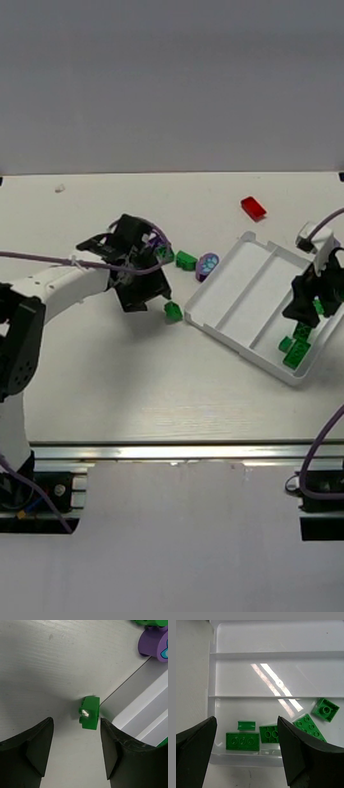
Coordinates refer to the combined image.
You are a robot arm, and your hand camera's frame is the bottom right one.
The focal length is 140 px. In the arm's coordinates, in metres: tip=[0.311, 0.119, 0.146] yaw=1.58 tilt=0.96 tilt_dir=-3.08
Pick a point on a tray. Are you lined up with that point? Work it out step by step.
Tray: at (280, 677)
Spot straight below the gripper: (253, 717)
Error right in the picture: about 0.053 m
Error up in the picture: about 0.079 m
Picture right, in the arm's axes = (cos(yaw), sin(yaw)) = (cos(1.58), sin(1.58)) = (-0.009, 1.000)
Picture up, in the arm's axes = (-sin(yaw), cos(yaw)) = (-1.000, -0.009)
Move = error right * picture right + error up * picture up = 0.053 * (-0.009, 1.000) + 0.079 * (-1.000, -0.009) = (-0.079, 0.052) m
Target = tip + move = (0.311, 0.119) + (-0.079, 0.052) = (0.232, 0.171) m
Distance to move = sqrt((-0.079)^2 + 0.052^2) = 0.095 m
Lined up (within 0.02 m)? 0.095 >= 0.02, so no
